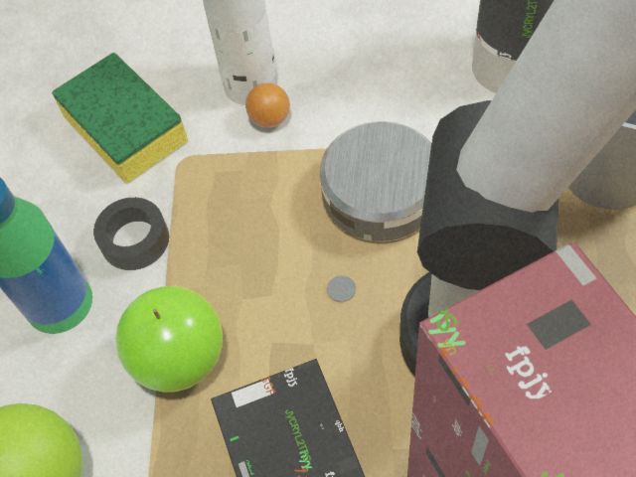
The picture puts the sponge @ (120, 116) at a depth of sixty-four centimetres.
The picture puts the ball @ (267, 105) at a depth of sixty-four centimetres.
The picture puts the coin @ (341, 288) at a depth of fifty-eight centimetres.
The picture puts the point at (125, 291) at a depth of sixty centimetres.
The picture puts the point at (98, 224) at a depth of sixty-one centimetres.
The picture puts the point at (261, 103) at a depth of sixty-four centimetres.
